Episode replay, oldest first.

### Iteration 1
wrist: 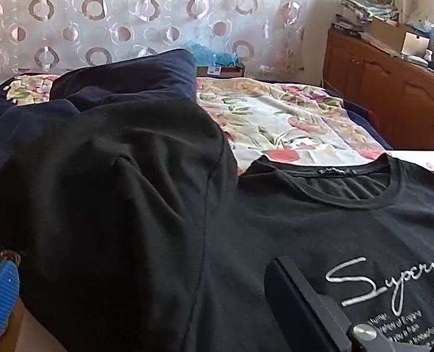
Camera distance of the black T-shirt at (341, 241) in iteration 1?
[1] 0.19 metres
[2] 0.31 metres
[2] 0.31 metres


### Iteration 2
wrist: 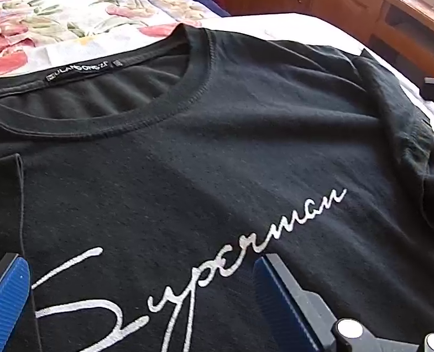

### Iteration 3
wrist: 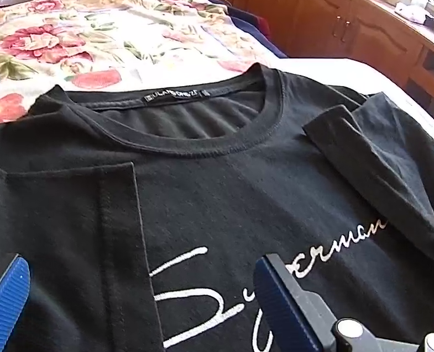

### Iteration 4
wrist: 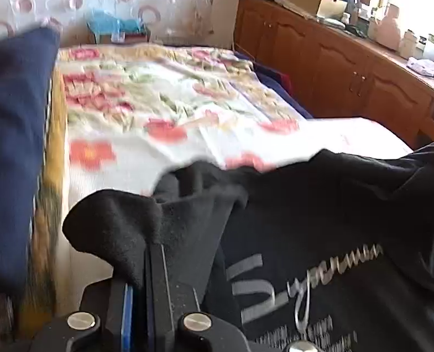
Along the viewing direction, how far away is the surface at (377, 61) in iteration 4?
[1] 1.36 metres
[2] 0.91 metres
[1] 1.36 metres

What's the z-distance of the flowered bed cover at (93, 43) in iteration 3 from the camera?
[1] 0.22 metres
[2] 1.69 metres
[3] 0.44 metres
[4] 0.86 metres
[4] 0.86 metres

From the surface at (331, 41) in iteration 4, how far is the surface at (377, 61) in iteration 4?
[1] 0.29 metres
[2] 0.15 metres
[1] 0.29 metres

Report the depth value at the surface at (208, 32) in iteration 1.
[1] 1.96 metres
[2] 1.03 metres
[1] 1.96 metres

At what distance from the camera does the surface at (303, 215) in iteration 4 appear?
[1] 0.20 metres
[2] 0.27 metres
[2] 0.27 metres

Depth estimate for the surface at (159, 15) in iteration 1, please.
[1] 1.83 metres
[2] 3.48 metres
[1] 1.83 metres

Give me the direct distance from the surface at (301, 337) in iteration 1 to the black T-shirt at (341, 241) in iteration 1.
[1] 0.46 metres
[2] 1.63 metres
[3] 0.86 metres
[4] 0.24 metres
[4] 0.24 metres

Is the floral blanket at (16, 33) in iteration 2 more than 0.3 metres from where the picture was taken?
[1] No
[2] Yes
[2] Yes

